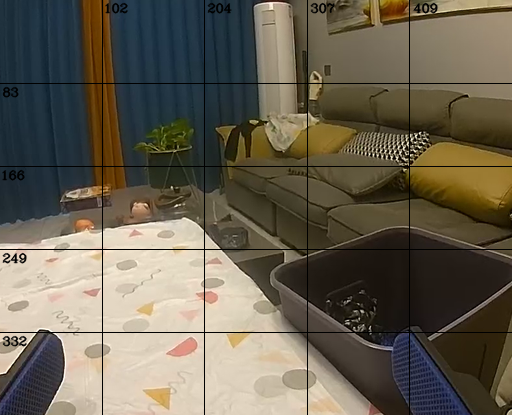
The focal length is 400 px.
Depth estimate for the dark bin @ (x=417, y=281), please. 51 centimetres
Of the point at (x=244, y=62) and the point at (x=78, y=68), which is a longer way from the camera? The point at (x=244, y=62)
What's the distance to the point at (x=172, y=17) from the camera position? 314 centimetres
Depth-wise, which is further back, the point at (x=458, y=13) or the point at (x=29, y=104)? The point at (x=29, y=104)
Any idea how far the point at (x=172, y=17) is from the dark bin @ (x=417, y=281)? 329 centimetres
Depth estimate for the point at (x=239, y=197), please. 282 centimetres
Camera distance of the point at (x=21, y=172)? 289 centimetres
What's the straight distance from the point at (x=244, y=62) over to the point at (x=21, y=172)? 218 centimetres
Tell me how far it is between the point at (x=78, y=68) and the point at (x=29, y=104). 50 centimetres
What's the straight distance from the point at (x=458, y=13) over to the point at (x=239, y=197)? 190 centimetres
